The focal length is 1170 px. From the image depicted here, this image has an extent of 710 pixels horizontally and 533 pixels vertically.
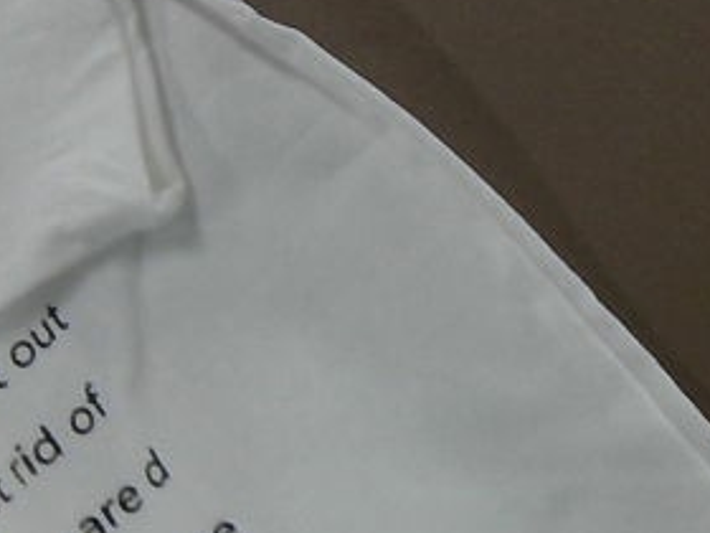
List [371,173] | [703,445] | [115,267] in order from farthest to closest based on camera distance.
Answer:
[115,267] → [371,173] → [703,445]

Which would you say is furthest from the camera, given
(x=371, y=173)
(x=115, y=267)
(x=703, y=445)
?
(x=115, y=267)

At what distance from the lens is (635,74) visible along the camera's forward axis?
0.248m

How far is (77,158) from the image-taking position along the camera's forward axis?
296 mm

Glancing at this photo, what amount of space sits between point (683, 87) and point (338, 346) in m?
0.098

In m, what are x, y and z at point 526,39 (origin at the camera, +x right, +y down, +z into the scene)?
(0.038, -0.051, 0.257)

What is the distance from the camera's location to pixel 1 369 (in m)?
0.309

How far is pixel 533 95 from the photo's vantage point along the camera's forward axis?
0.257m

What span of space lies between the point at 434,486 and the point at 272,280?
0.061 m

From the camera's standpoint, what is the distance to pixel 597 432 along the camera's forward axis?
254mm

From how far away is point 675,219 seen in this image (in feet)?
0.808

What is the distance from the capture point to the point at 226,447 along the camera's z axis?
287 mm

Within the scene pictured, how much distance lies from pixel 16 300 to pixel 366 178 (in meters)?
0.096

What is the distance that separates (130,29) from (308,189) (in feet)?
0.191

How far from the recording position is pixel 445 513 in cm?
26.8

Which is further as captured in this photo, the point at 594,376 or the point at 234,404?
the point at 234,404

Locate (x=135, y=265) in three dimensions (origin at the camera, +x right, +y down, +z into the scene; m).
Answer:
(-0.052, -0.001, 0.293)

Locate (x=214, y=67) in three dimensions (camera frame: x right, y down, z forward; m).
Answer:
(-0.033, -0.047, 0.281)

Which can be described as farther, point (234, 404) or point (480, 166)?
point (234, 404)

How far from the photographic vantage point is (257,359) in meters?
0.283

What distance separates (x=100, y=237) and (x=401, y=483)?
9.4cm

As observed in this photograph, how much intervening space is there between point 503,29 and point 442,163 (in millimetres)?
33
